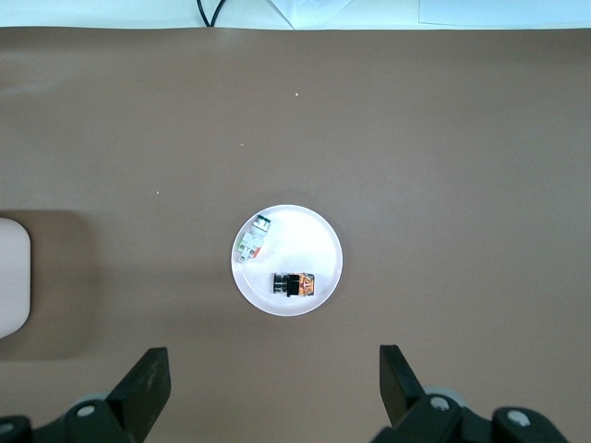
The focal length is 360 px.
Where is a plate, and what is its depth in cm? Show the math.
Position in the image: (300, 244)
Endpoints: (231, 260), (342, 260)
Size in the image = 342 - 231 = 111 px
Real size ≈ 18.5 cm
Distance = focal length × real size / size in the image = 360 × 18.5 / 111 = 60.0 cm
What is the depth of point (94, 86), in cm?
62.3
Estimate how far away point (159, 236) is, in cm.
61.3
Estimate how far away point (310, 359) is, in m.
0.605
